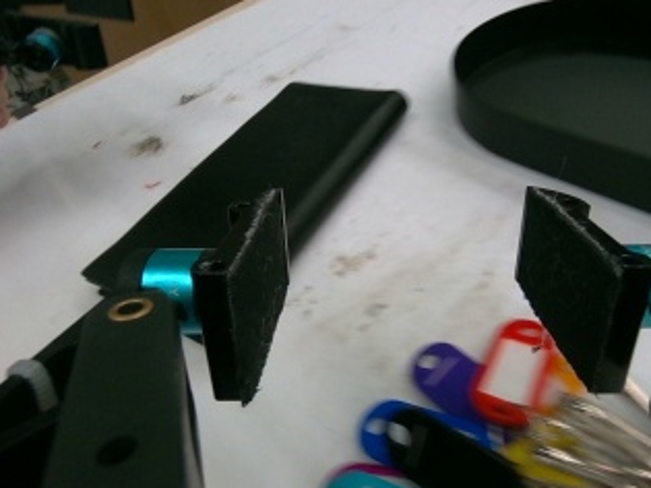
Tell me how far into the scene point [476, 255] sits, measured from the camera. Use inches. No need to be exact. I'd say 8 in.
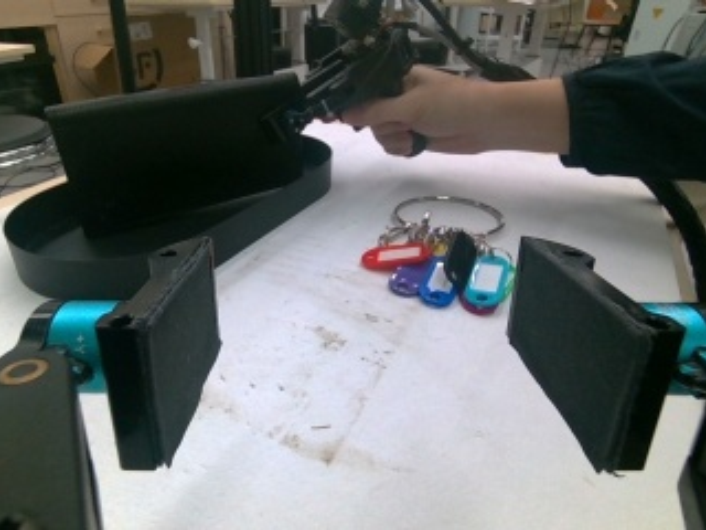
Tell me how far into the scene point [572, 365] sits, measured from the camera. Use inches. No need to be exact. I'd say 4 in.
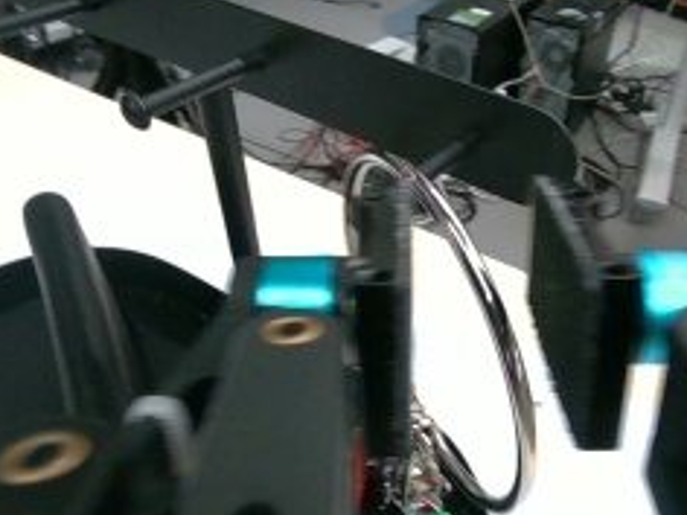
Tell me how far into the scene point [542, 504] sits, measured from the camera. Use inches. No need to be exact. I'd say 10 in.
